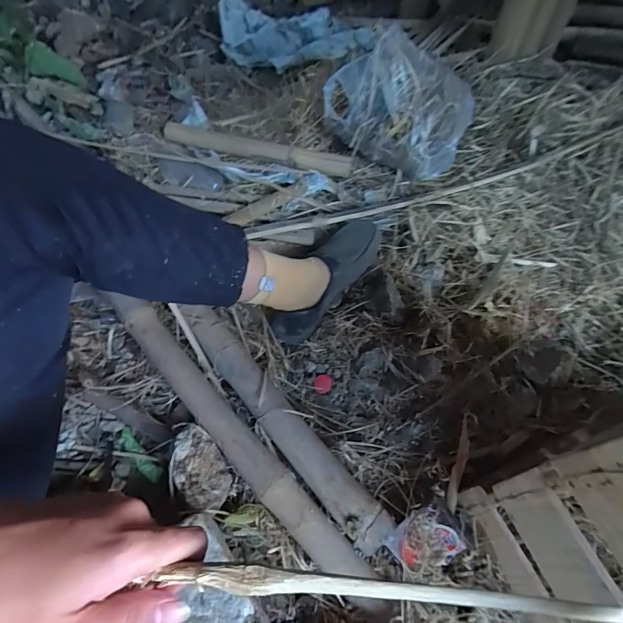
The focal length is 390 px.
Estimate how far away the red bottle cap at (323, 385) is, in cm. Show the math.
Endpoints: (322, 373), (322, 394)
Actual span ≈ 3.5 cm
Apparent span = 394 - 373 = 21 px
Depth = focal length × actual span / apparent span = 390 × 3.5 / 21 = 65.0 cm
